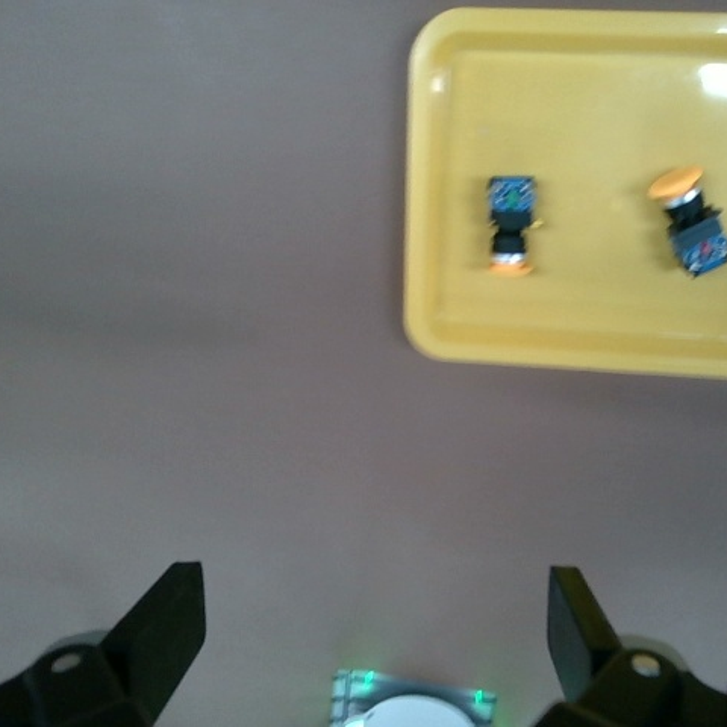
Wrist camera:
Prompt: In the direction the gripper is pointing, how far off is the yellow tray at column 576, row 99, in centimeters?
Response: 30.9 centimeters

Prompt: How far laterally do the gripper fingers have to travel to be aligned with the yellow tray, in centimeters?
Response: Right 13.3 centimeters

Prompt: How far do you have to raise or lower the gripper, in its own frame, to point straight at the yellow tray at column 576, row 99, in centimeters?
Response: Up 22.9 centimeters

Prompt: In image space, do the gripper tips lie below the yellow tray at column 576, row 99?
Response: Yes

